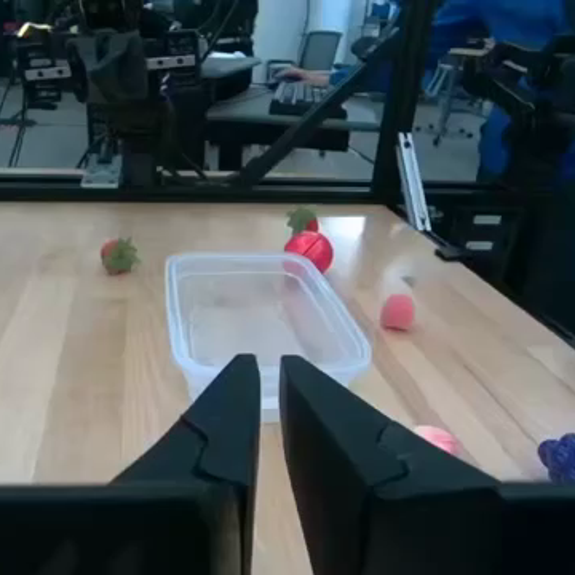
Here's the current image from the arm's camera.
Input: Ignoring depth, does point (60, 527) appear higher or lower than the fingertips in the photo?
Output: lower
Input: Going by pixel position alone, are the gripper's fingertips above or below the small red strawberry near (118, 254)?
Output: below
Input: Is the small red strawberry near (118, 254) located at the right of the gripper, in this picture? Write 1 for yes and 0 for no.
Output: 0
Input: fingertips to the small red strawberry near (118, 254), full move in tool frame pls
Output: left by 113 mm; down by 80 mm; forward by 382 mm
